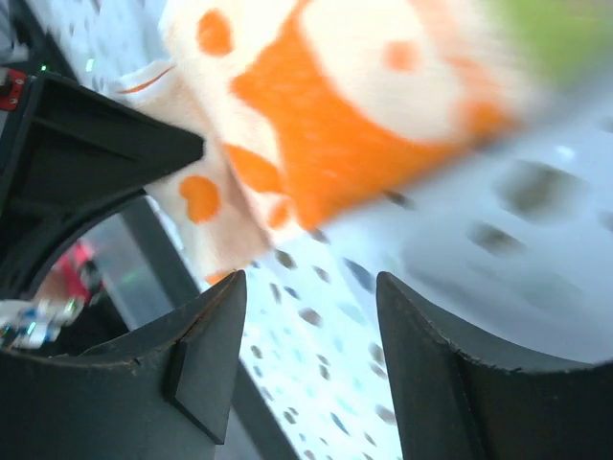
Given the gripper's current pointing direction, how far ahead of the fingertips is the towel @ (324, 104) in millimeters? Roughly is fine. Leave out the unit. 46
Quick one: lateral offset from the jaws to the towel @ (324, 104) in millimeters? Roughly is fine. 5 right
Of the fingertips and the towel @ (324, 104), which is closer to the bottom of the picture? the fingertips
